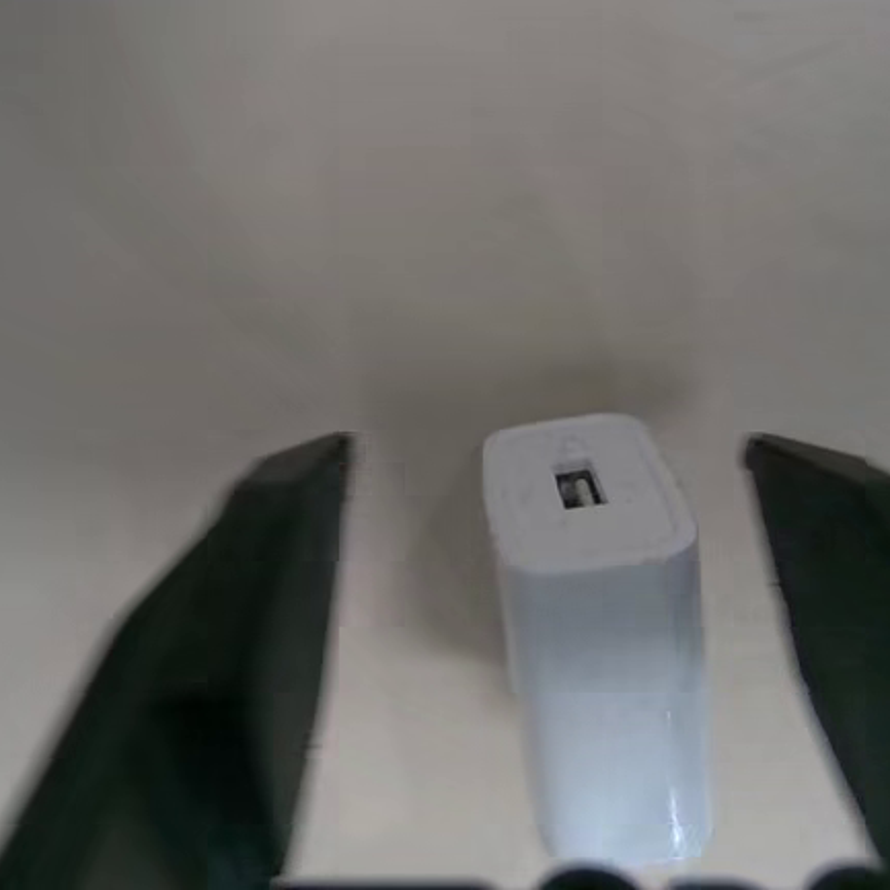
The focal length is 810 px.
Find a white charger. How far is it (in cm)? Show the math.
Position in the image: (599, 613)
Edge pixels: (509, 659), (702, 630)
Size in the image = √((702 − 509)² + (659 − 630)²) = 195 px
Real size ≈ 2.1 cm
Distance from the camera = focal length × real size ÷ size in the image = 810 × 2.1 ÷ 195 = 8.7 cm
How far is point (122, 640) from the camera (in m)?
0.07
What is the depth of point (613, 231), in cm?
10.7
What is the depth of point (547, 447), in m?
0.10
